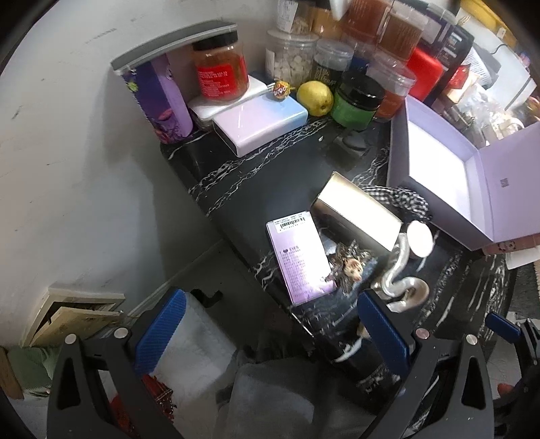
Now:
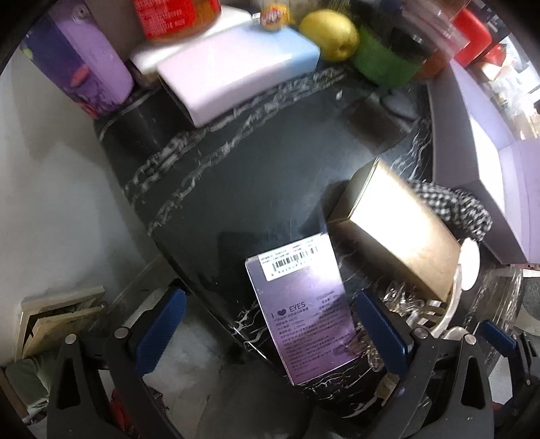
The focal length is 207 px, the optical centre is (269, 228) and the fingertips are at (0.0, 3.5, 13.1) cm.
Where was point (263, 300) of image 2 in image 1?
[275, 243]
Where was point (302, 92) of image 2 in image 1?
[298, 138]
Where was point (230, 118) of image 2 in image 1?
[256, 153]
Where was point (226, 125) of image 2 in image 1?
[254, 157]
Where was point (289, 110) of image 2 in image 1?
[290, 150]
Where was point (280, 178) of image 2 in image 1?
[285, 186]
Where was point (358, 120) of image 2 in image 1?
[331, 153]
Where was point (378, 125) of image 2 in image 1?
[342, 155]
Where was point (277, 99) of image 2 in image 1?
[283, 143]
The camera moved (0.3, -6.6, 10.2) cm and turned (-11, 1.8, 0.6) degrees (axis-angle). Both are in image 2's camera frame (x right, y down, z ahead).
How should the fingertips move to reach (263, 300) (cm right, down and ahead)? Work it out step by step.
In image 1: (275, 243)
Lens distortion: small
Corrected for the turn = (275, 243) rotated by (11, -1.8, -0.6) degrees = (268, 203)
Disparity in y = 203 - 300 = -97 px
Pixels from centre = 203 - 228 = -25 px
Depth = (focal length * move down - pixels from centre * move ahead) / disparity = (207 * (-6.6) - (-25) * 10.2) / (-97) = (-1366.2 - (-255)) / (-97) = -1111.2 / (-97) = 11.5 cm
Right of the camera = (x - centre x) * depth / focal length = (263 - 269) * 11.5 / 207 = -0.3 cm
Down from the camera = (y - centre y) * depth / focal length = (300 - 228) * 11.5 / 207 = 4.0 cm
Offset = (right, down, depth) - fingertips = (-0.3, 4.0, 11.5) - (0.0, 3.5, 13.1) = (-0.3, 0.5, -1.6) cm
Between the fingers? yes
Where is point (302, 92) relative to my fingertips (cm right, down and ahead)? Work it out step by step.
In image 1: (298, 138)
Lens distortion: too large to triangulate
Depth ~ 14.6 cm
Right of the camera ~ 2.8 cm
Down from the camera ~ -11.5 cm
Offset = (right, down, depth) - fingertips = (2.8, -11.5, 14.6) - (0.0, 3.5, 13.1) = (2.8, -15.0, 1.5) cm
Between the fingers? no
